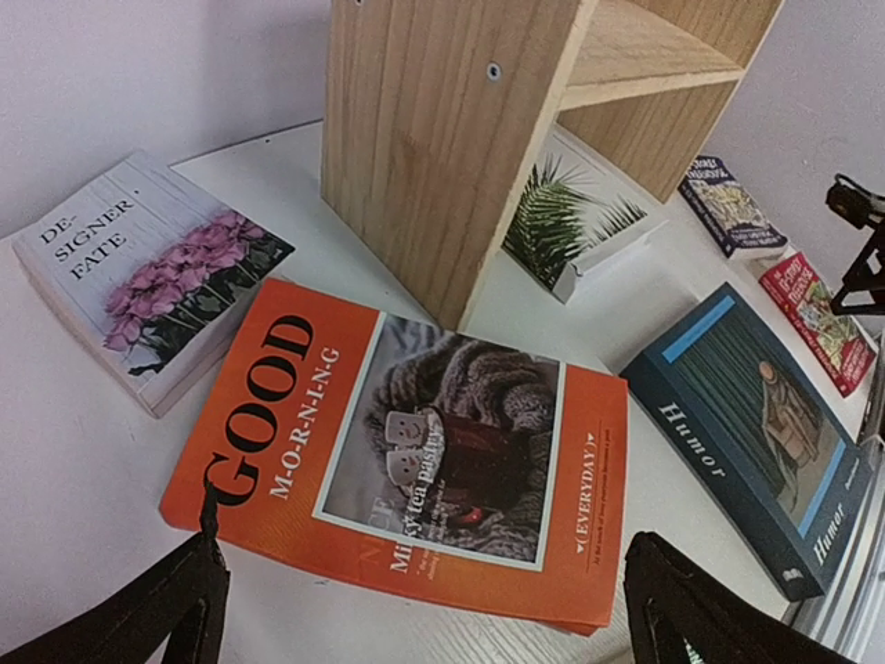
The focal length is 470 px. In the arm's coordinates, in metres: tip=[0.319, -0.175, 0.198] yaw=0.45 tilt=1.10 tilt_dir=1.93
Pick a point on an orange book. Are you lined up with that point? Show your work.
Orange book: at (414, 444)
Where the gripper would land, going straight down: (368, 607)
Offset right in the picture: about 0.019 m
Offset up in the picture: about 0.095 m
Picture right, in the arm's axes = (cos(yaw), sin(yaw)) = (cos(0.45), sin(0.45)) = (0.900, 0.435)
Picture up, in the arm's axes = (-sin(yaw), cos(yaw)) = (-0.435, 0.900)
Move = offset right * picture right + offset up * picture up = 0.019 * (0.900, 0.435) + 0.095 * (-0.435, 0.900) = (-0.024, 0.094) m
Target = tip + move = (0.319, -0.175) + (-0.024, 0.094) = (0.295, -0.081) m
Length of the move = sqrt((-0.024)^2 + 0.094^2) = 0.097 m
Lined up (within 0.02 m)? 0.097 >= 0.02, so no
